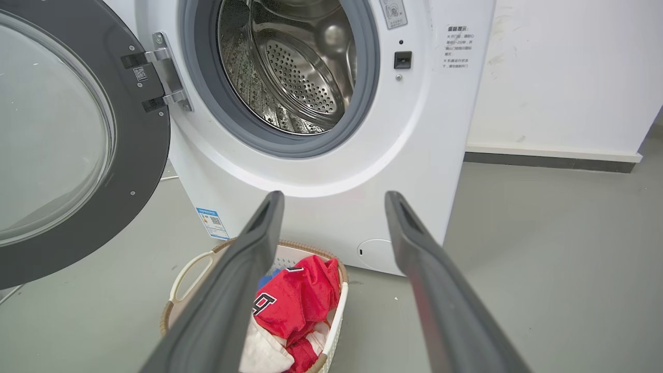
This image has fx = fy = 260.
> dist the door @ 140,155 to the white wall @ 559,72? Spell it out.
One hundred eleven centimetres
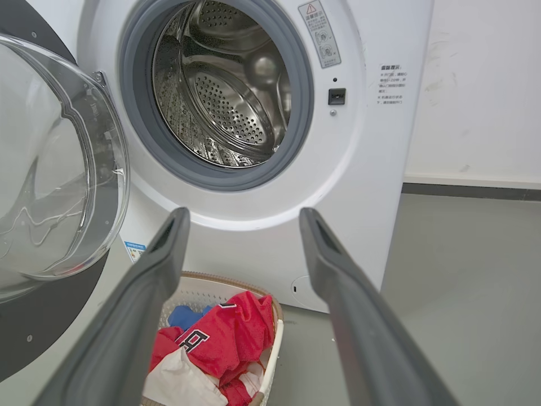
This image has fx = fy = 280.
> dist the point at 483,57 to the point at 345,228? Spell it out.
Seventy centimetres
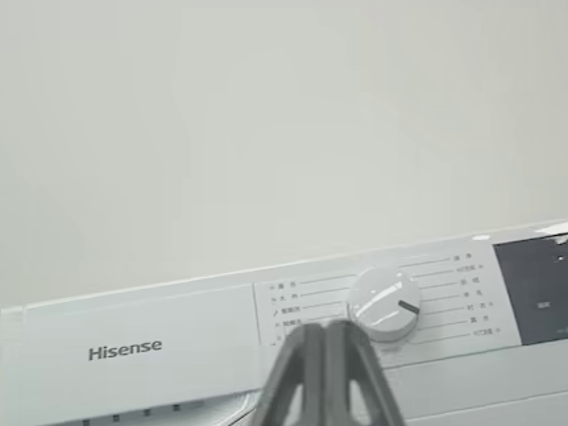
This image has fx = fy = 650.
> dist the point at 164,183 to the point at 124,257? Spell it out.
Fifteen centimetres
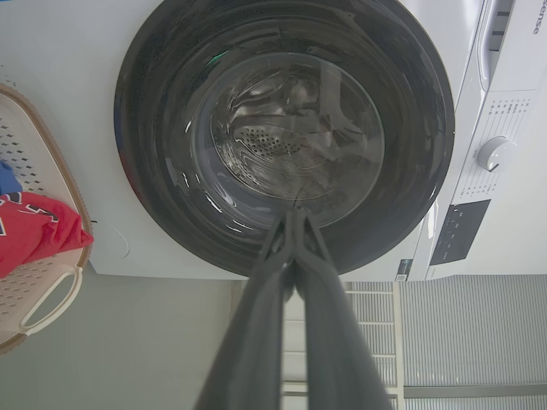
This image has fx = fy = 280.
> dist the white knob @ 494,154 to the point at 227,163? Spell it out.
Forty-five centimetres
